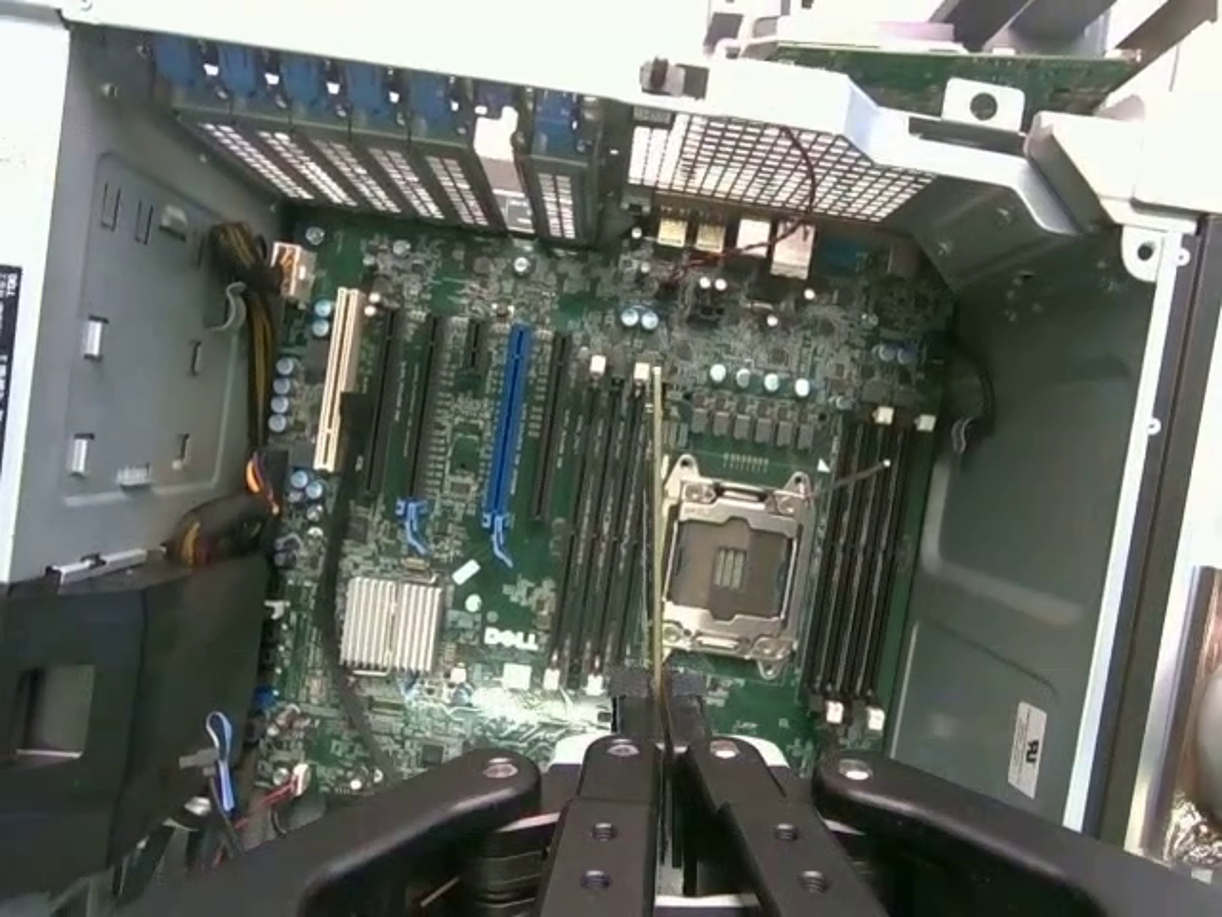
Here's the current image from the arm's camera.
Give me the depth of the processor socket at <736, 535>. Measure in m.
0.365 m

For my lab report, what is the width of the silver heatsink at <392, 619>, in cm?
4.5 cm

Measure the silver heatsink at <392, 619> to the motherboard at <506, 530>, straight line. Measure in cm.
7.0 cm

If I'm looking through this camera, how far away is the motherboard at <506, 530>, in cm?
36.5 cm

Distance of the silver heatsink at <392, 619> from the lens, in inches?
14.2 in

